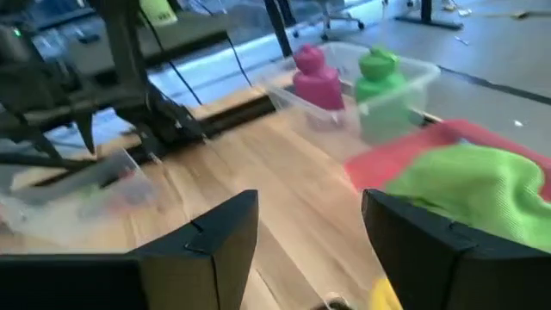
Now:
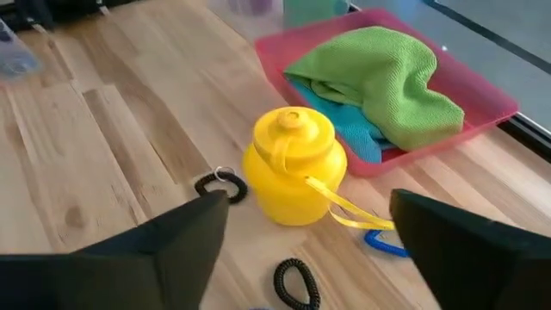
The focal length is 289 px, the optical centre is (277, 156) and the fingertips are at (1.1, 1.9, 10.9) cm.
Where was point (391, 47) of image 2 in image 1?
[489, 165]
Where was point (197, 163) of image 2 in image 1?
[305, 291]
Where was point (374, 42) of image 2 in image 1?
[469, 161]
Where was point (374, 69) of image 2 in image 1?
[475, 186]
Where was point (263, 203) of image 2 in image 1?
out of view
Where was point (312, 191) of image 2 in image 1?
out of view
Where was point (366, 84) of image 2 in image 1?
[470, 201]
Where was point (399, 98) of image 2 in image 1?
[515, 214]
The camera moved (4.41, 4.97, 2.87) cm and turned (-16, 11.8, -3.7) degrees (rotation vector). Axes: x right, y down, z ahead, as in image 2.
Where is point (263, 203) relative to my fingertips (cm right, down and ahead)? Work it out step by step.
Same point in image 1: out of view, so can't triangulate
Depth by eye ≈ 29.0 cm
Right of the camera = (x - centre x) · depth / focal length = (263 - 277) · 29.0 / 289 = -1.4 cm
Down from the camera = (y - centre y) · depth / focal length = (203 - 156) · 29.0 / 289 = 4.7 cm
From the fingertips = (right, down, depth) - fingertips = (-1.4, 4.7, 29.0) - (1.1, 1.9, 10.9) = (-2.5, 2.8, 18.1) cm
Would closing now pinch that exact spot? no
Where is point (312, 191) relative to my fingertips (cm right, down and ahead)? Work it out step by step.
Same point in image 1: out of view, so can't triangulate
Depth by eye ≈ 24.7 cm
Right of the camera = (x - centre x) · depth / focal length = (312 - 277) · 24.7 / 289 = 3.0 cm
Down from the camera = (y - centre y) · depth / focal length = (191 - 156) · 24.7 / 289 = 3.0 cm
From the fingertips = (right, down, depth) - fingertips = (3.0, 3.0, 24.7) - (1.1, 1.9, 10.9) = (1.9, 1.1, 13.8) cm
Would closing now pinch that exact spot? no
